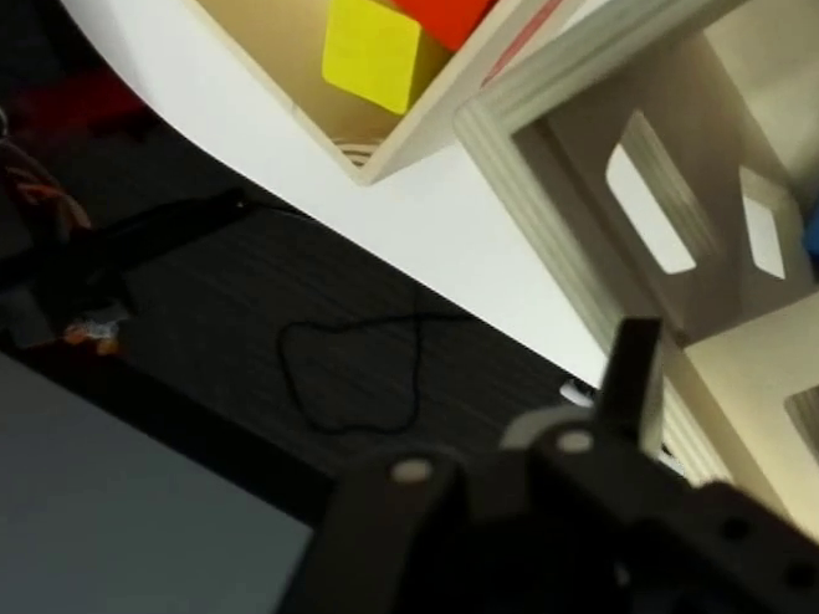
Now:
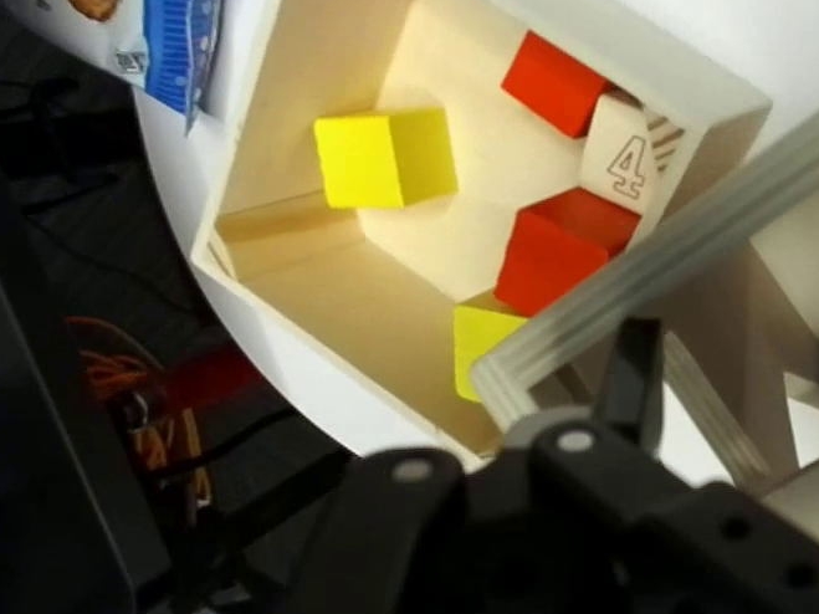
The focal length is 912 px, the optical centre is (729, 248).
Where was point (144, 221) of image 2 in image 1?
[21, 21]
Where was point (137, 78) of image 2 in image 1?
out of view
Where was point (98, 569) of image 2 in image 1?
out of view
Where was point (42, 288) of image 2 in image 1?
out of view
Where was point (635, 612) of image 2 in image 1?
on the gripper
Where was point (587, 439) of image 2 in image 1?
on the gripper
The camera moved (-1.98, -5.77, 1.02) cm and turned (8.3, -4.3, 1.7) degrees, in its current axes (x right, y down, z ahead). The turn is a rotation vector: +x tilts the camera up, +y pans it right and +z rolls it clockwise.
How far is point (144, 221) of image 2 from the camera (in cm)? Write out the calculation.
In image 1: (21, 21)
Lens distortion: small
Without the rotation = (21, 21) rotated by (-8.3, 4.3, -1.7) degrees = (135, 184)
Disparity in y = 184 - 221 = -37 px
Pixels from centre = 184 - 248 = -64 px
Depth = (focal length × move down - pixels from centre × move ahead) / disparity = (912 × (-5.77) - (-64) × 1.02) / (-37) = (-5262.24 - (-65.28)) / (-37) = -5196.96 / (-37) = 140.5 cm
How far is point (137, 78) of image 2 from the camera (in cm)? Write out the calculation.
In image 1: out of view, so can't triangulate
Depth by eye ≈ 34.5 cm
